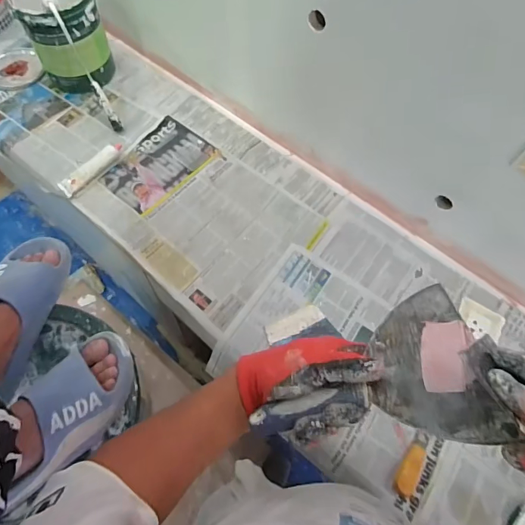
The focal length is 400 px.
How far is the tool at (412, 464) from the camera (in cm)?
60.0
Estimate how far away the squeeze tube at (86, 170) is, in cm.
85.0
